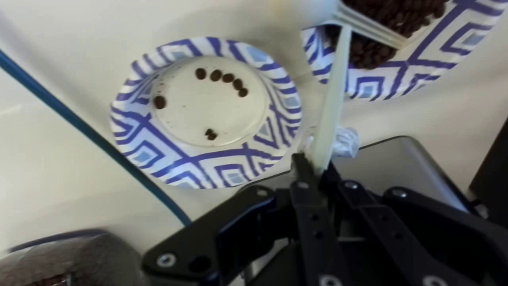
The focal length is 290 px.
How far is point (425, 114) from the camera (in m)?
0.323
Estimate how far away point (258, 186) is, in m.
0.123
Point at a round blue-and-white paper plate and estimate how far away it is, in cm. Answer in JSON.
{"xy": [196, 161], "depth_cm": 28.5}
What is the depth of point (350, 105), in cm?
29.4
